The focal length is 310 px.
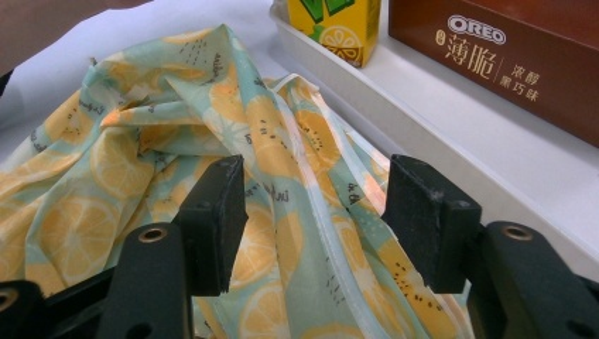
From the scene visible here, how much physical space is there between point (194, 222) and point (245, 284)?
11.8 centimetres

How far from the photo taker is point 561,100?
177 mm

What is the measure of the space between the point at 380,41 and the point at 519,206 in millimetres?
187

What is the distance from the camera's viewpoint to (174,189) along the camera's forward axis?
22.1cm

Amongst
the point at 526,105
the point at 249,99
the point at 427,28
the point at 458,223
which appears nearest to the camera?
the point at 458,223

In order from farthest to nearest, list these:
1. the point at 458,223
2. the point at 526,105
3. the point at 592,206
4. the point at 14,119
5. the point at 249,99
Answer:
the point at 14,119 → the point at 526,105 → the point at 592,206 → the point at 249,99 → the point at 458,223

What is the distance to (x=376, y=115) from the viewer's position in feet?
0.67

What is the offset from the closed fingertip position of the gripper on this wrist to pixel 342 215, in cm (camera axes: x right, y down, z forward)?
(0.9, 1.0, 1.4)

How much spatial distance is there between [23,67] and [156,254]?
0.46 metres

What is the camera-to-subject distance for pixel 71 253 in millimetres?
170

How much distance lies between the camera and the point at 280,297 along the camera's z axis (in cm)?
16.6

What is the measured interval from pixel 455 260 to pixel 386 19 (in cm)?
27.0

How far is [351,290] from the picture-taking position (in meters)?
0.09

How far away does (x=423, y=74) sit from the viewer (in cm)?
23.8

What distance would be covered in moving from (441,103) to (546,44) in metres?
0.07

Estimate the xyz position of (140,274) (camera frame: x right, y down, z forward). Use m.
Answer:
(-0.029, 0.020, 0.057)

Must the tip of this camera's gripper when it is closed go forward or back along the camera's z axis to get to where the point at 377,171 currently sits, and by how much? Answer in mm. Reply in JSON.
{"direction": "forward", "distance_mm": 49}

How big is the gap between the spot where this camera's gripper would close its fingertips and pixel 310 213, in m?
0.01

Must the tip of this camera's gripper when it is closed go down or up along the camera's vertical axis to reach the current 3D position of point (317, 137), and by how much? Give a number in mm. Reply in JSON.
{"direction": "up", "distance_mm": 26}

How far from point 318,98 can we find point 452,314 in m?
0.14

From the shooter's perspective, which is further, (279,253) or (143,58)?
(143,58)

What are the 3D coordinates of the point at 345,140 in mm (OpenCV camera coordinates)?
(26, -17, 171)

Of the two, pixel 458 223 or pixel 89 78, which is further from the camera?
pixel 89 78

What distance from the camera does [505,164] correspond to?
0.18 meters

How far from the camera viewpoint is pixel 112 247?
7.48 inches

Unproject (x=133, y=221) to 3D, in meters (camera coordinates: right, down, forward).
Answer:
(-0.113, 0.035, 0.209)
